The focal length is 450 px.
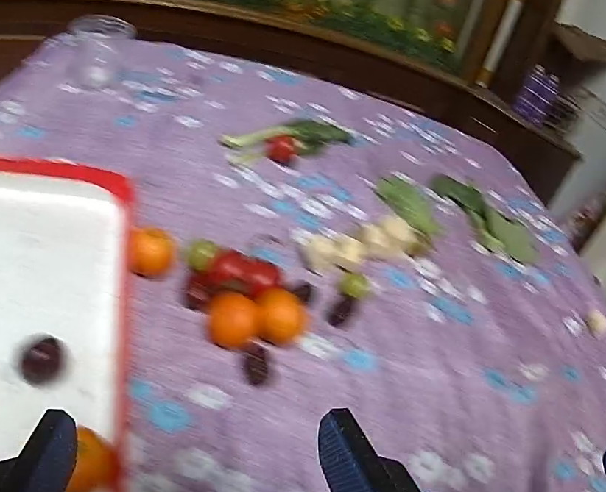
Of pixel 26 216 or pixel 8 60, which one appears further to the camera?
pixel 8 60

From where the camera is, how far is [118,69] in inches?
20.51

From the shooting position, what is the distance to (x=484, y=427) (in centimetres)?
31.0

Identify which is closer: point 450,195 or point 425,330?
point 425,330

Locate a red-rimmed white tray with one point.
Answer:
[115, 288]

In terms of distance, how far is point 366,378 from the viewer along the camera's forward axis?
30.5 cm

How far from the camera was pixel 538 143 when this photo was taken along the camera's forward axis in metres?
1.59

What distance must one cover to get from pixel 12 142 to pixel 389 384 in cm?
40.3

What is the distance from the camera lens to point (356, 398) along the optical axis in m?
0.29

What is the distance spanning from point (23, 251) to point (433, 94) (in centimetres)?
157.0

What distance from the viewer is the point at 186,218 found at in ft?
1.21

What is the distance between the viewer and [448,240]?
0.50 metres

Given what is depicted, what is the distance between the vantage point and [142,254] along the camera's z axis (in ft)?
0.95

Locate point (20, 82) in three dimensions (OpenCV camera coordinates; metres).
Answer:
(-0.332, -0.215, 0.455)

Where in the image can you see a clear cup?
[97,53]

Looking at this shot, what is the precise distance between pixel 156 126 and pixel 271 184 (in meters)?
0.15

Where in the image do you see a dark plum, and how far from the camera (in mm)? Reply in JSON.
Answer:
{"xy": [42, 360], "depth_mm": 198}

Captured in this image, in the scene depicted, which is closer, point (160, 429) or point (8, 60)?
point (160, 429)

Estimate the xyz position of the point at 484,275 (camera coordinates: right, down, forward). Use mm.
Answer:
(203, 27, 477)

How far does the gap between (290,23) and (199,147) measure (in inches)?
40.72
